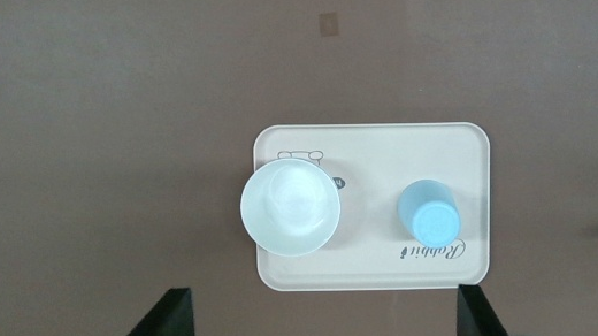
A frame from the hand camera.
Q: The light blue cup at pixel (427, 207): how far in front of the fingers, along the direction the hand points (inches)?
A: Approximately 13 in.
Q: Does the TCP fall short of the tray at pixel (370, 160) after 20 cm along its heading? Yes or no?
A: Yes.
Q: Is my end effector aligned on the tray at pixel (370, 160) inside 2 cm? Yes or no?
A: No.
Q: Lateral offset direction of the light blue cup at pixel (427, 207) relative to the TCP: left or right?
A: Right.
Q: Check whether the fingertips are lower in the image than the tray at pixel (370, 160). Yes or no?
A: Yes.
